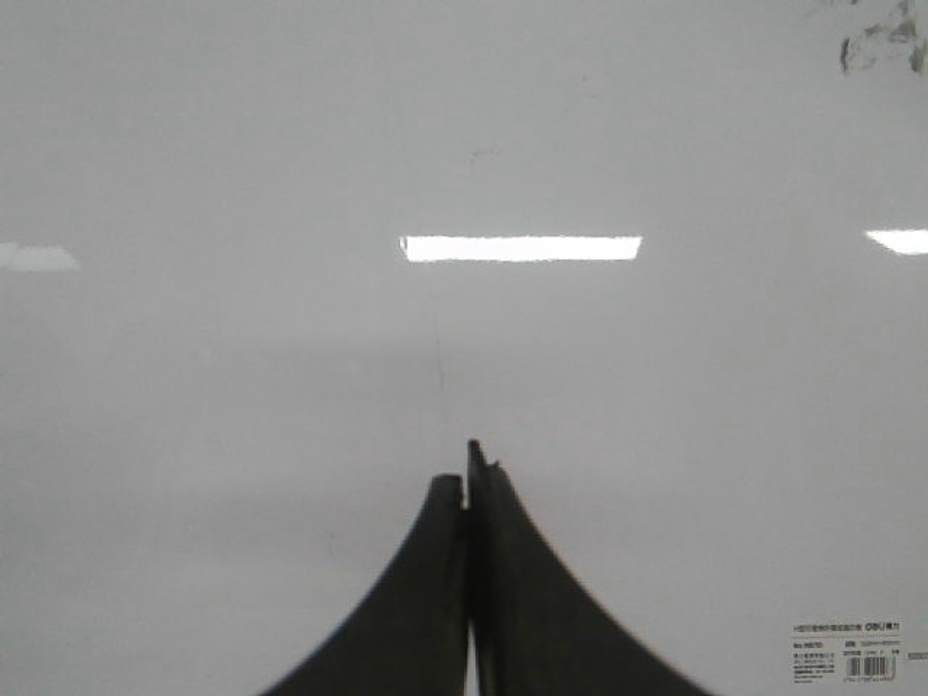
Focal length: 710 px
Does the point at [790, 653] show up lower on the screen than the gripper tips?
yes
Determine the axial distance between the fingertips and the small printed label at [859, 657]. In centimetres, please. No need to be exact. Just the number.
17
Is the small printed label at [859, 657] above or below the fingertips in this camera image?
below
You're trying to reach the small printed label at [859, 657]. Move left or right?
right
